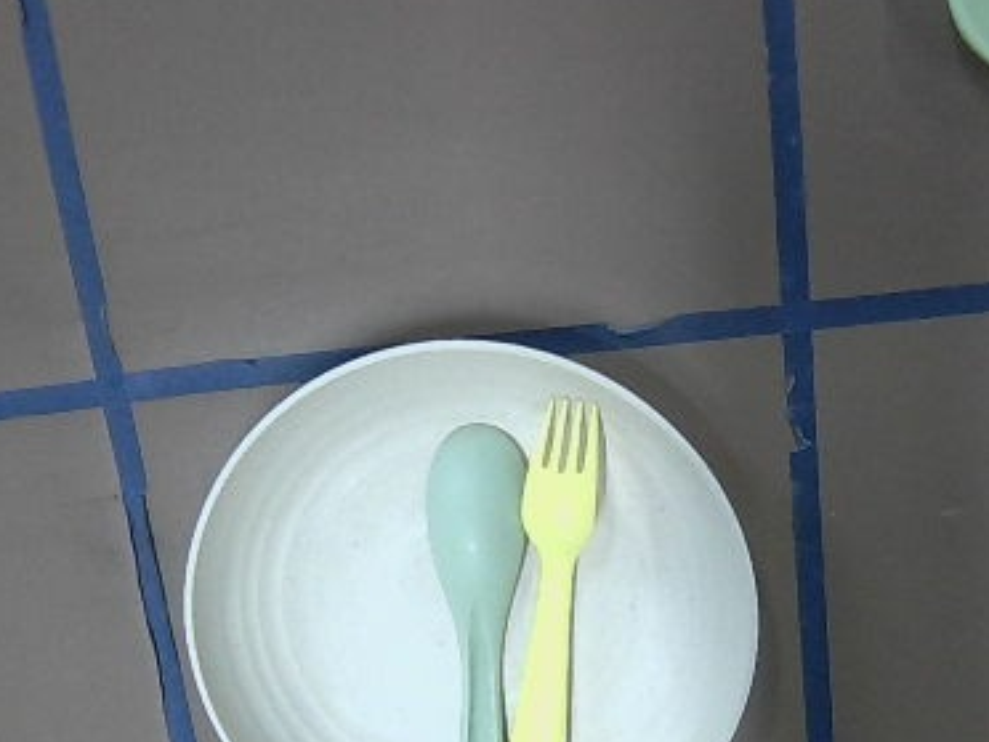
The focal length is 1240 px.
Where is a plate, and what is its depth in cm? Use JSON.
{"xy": [317, 618], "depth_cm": 45.8}
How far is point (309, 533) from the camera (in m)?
0.45
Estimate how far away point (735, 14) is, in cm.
39.9
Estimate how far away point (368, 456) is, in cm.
44.2
